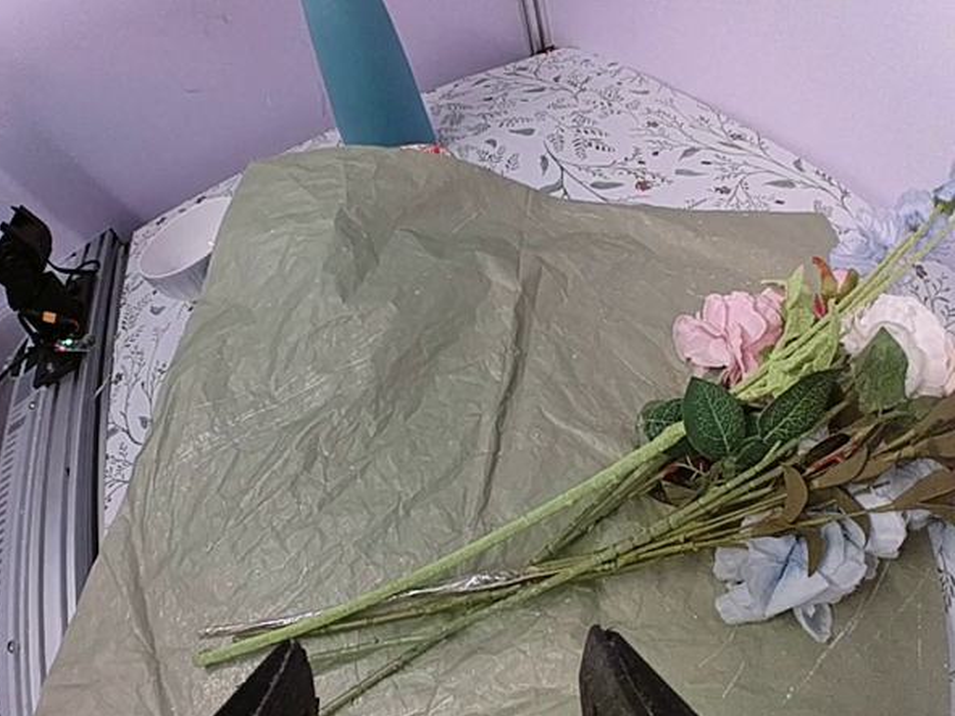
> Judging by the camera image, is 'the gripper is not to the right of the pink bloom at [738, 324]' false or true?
True.
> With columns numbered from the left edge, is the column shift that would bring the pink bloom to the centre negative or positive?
Negative.
